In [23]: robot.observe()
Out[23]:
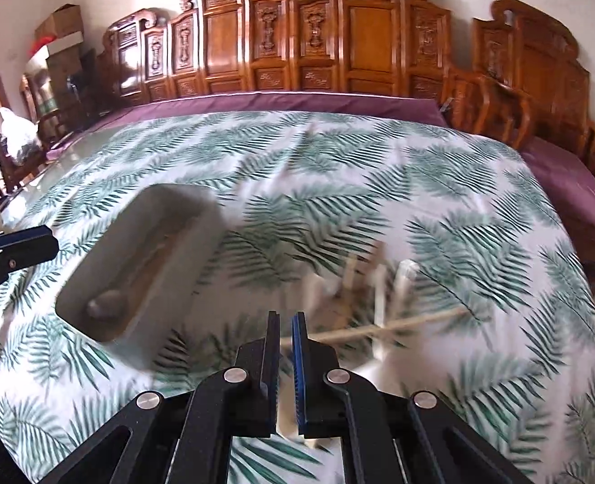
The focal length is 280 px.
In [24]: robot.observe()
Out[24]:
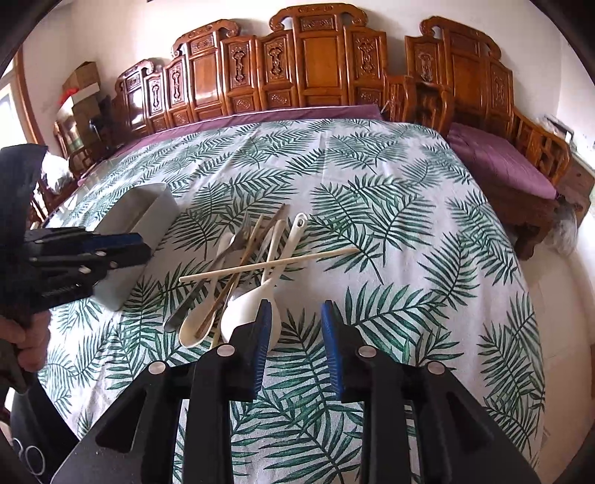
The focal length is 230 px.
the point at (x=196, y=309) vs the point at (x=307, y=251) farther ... the point at (x=307, y=251)
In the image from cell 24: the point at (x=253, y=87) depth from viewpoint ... 102.9 centimeters
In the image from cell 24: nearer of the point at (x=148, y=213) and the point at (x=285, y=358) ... the point at (x=285, y=358)
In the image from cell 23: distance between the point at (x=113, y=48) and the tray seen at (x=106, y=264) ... 185.6 centimeters
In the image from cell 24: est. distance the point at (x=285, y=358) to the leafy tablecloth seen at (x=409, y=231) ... 20.4 centimeters
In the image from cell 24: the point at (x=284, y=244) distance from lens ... 26.7 centimeters
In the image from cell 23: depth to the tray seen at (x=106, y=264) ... 26.9 centimeters
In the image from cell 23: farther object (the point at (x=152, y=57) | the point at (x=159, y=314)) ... the point at (x=152, y=57)
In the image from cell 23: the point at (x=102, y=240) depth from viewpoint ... 26.1 centimeters
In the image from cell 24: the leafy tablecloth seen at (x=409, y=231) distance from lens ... 25.8 centimeters
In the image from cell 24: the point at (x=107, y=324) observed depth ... 21.1 centimeters
